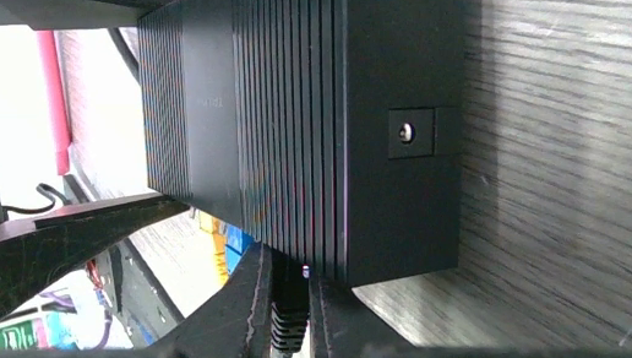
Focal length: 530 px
Estimate depth: the surface at 203,234.
Answer: 265 millimetres.
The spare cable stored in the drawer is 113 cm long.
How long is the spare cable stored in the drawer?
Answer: 113 cm
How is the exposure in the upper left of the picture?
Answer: Very bright and washed out
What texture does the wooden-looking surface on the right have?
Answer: Grey wood grain
What is the distance between the point @ 288,326 and the surface at 473,68, measured point to point?
Answer: 71 millimetres.
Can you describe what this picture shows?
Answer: A black ridged box with a round socket or fastener on one face is seen close up among dark gripper parts, above a grey wood-grain surface with cluttered items at the left.
